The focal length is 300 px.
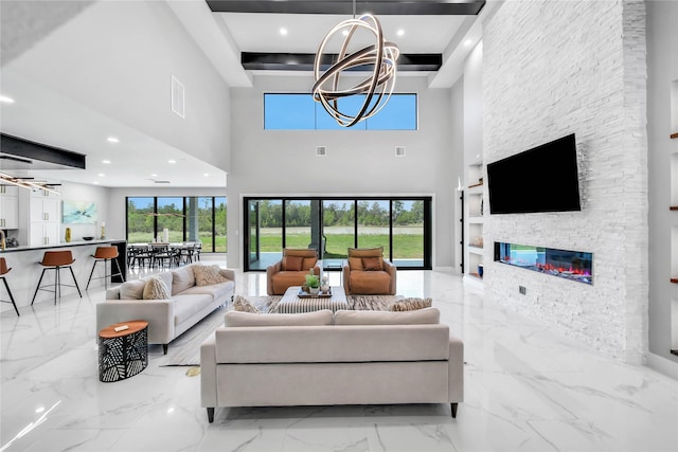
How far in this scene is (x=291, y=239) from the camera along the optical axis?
358 inches

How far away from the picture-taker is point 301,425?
223 centimetres

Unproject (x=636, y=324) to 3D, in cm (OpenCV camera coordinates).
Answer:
(312, 103, 315)

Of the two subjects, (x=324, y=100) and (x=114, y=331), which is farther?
(x=324, y=100)

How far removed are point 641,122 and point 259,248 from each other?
8.43 m

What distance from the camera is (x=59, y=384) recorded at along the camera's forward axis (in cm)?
276

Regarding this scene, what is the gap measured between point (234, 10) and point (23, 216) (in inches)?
324

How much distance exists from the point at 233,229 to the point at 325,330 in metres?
7.26

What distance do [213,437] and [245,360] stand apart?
1.75 ft

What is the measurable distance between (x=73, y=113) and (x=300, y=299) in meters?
3.75

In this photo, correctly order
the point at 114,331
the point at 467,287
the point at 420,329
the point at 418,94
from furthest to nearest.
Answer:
the point at 418,94, the point at 467,287, the point at 114,331, the point at 420,329

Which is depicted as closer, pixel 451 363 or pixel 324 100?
pixel 451 363

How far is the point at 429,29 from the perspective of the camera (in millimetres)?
6844

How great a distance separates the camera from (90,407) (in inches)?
95.7

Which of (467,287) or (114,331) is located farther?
(467,287)

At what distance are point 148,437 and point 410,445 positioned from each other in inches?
71.2

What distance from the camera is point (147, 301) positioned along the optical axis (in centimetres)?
341

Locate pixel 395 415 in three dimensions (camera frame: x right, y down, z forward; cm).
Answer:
(44, 147, 233)

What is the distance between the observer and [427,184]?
8812mm

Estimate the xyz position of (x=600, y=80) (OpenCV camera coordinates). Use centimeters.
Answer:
(299, -166, 344)

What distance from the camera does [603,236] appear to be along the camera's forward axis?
3439mm

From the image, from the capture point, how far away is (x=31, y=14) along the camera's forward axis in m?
2.94

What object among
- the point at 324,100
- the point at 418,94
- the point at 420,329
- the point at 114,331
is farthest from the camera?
the point at 418,94
